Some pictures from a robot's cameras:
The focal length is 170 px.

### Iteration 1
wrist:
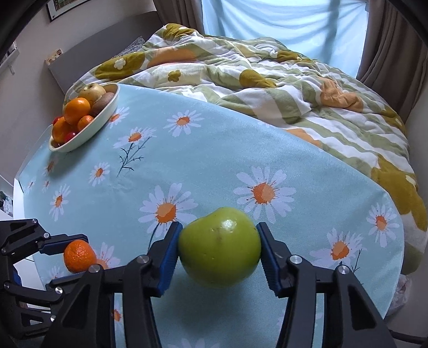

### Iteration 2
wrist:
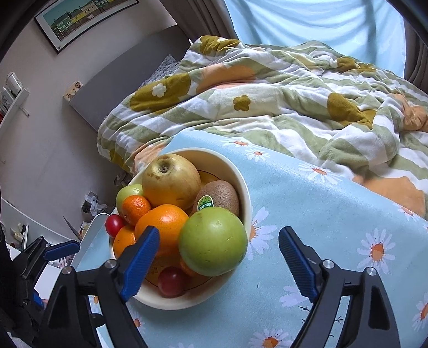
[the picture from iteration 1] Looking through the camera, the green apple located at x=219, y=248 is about 3 inches away.
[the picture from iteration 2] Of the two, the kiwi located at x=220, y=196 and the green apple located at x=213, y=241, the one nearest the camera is the green apple.
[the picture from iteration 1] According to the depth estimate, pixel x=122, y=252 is 6 inches from the camera.
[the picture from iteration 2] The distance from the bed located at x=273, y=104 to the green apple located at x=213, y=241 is 21 inches.
